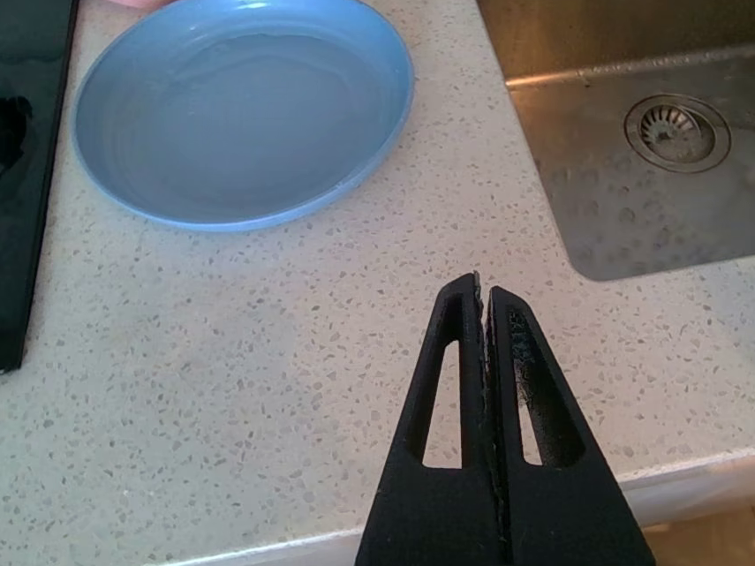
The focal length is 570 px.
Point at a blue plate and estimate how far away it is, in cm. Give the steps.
Pixel: (245, 95)
Opposite edges: (76, 113), (407, 113)
Span in the image = 407 - 76 = 331 px
Physical span ≈ 20.1 cm
Distance = focal length · physical span / span in the image = 570 · 20.1 / 331 = 34.6 cm
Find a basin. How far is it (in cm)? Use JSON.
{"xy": [653, 76], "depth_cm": 64.9}
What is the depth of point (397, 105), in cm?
33.6
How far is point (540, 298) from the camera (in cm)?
29.4
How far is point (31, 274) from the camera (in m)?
0.312
